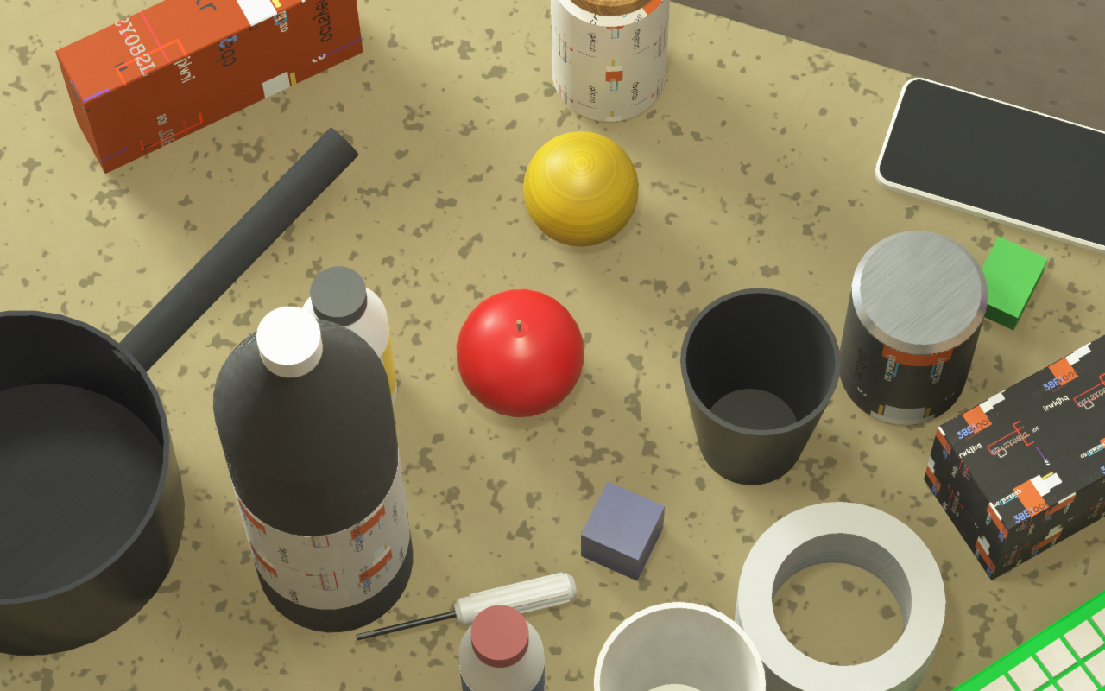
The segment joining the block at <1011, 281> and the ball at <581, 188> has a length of 0.25 m.
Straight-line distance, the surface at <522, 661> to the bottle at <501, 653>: 0.02 m.
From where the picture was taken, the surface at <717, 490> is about 1.82 m away.
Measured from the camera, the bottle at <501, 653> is 1.66 m away.
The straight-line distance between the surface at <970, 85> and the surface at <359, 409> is 1.02 m.
